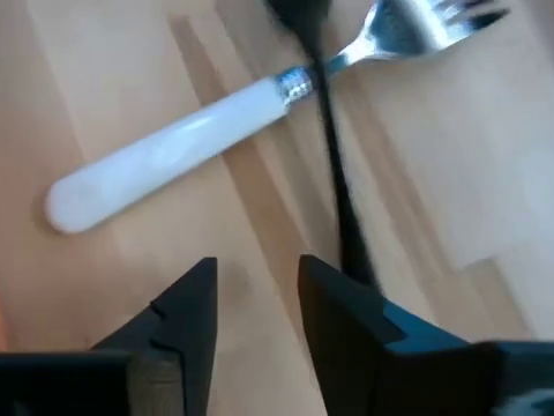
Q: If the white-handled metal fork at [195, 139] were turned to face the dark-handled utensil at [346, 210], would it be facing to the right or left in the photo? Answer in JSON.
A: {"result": "right"}
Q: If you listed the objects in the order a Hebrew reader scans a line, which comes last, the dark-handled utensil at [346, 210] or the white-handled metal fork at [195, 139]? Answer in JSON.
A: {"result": "the white-handled metal fork"}
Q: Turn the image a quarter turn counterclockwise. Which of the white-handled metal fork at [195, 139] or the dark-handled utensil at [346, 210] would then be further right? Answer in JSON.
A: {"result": "the dark-handled utensil"}
